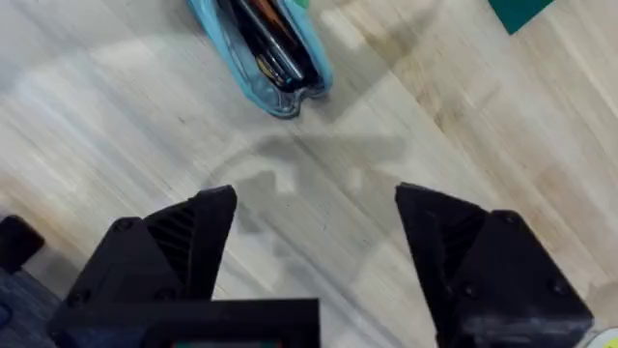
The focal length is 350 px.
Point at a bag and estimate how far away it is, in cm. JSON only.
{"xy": [261, 32], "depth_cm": 34.4}
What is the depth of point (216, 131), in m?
0.392
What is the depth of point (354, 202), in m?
0.421
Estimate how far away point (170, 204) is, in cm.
39.6
